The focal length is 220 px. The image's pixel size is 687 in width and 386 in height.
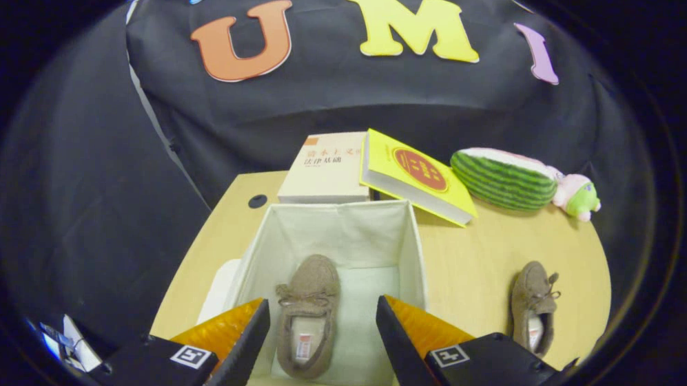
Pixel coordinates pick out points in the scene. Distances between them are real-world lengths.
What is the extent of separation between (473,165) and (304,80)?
50.8cm

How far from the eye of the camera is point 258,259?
0.792 feet

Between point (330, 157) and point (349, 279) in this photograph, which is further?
point (330, 157)

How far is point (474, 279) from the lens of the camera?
0.316 meters

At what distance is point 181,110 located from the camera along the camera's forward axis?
59.9 cm

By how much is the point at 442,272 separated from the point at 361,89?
0.553 m

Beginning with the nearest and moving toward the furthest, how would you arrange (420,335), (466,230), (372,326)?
(420,335), (372,326), (466,230)

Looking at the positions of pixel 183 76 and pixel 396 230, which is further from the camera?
pixel 183 76

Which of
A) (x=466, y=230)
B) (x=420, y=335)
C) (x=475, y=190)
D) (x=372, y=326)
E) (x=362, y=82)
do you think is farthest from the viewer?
(x=362, y=82)

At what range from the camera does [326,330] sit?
0.818 feet

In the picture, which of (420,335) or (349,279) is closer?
(420,335)

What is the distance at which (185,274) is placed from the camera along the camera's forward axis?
0.386 m

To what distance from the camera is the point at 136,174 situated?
1.786ft

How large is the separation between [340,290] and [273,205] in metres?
0.186

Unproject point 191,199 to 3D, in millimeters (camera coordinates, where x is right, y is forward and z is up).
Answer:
(-637, 781, -16)

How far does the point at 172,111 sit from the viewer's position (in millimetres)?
604

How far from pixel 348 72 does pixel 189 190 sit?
794 millimetres

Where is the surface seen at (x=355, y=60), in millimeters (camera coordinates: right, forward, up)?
(45, 507, 422)

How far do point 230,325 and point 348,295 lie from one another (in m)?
0.264

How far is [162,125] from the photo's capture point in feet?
2.068

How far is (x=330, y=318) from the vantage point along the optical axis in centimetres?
26.4

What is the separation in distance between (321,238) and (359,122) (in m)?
0.444

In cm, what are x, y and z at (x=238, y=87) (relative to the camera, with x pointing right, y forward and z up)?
(-31.3, 56.3, 39.0)
